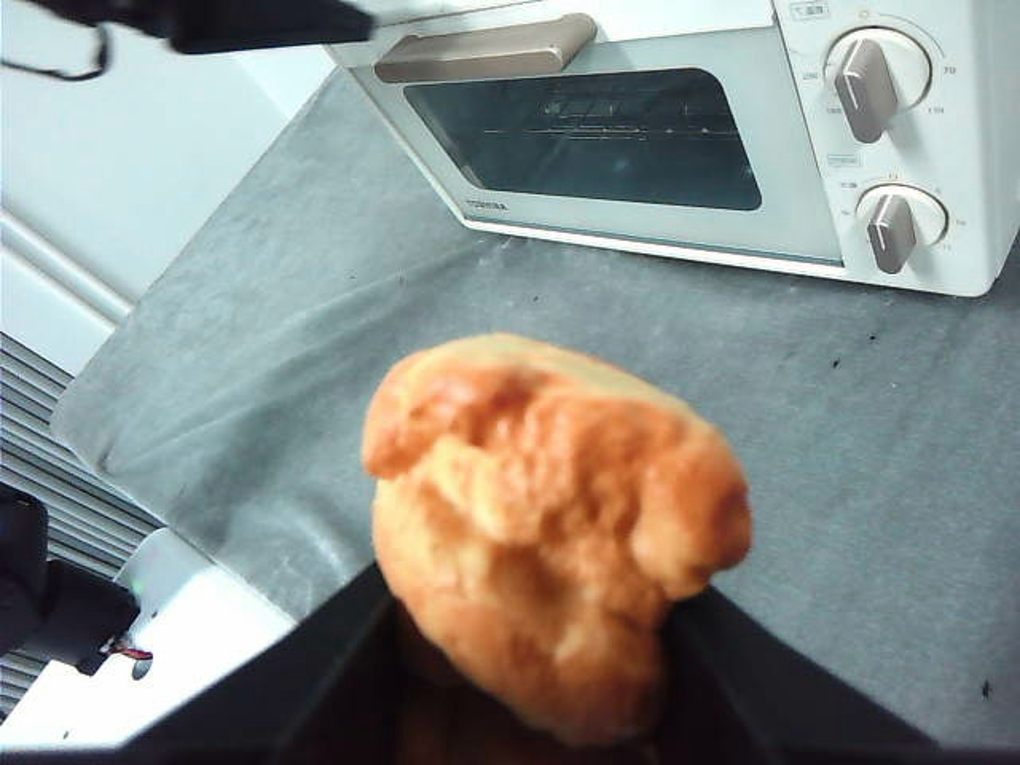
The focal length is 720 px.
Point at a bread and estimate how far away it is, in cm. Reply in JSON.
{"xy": [550, 533], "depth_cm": 8.1}
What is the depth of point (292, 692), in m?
0.07
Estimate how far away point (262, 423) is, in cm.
58.5
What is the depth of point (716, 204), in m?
0.38
